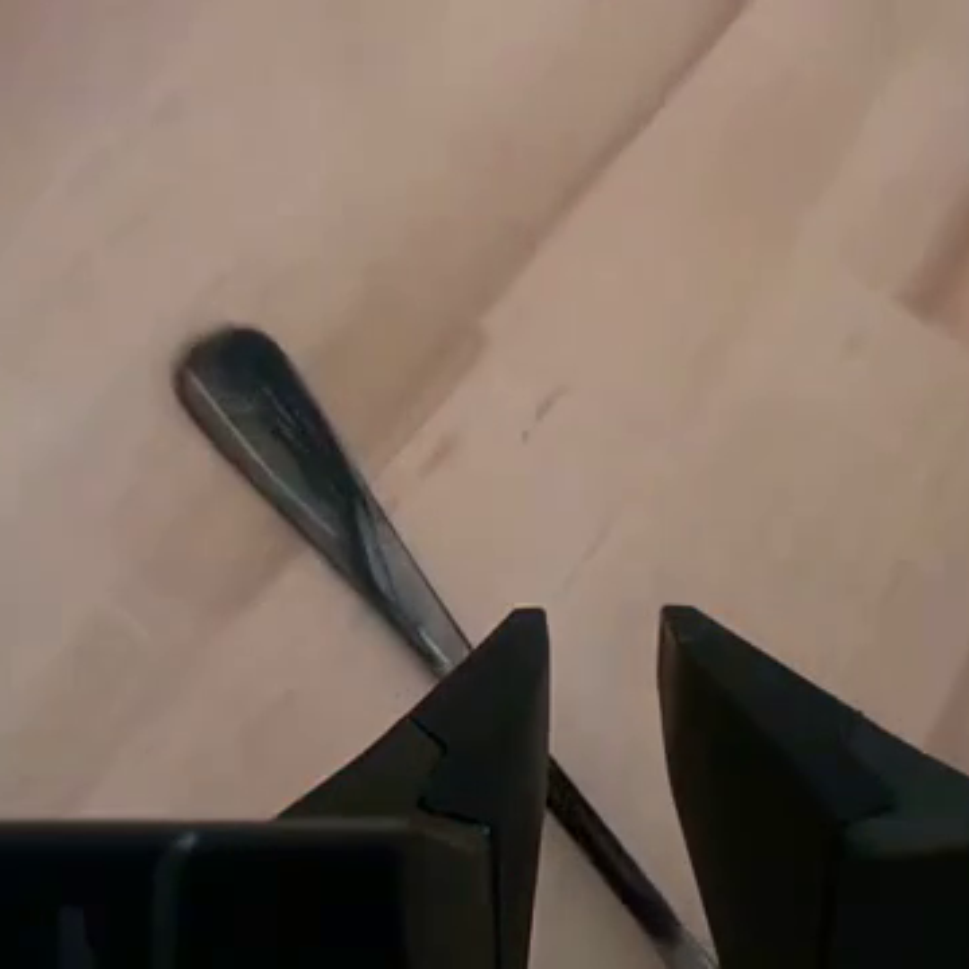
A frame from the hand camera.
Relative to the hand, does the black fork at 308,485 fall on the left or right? That's left.
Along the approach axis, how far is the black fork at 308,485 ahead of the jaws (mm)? Approximately 47 mm.
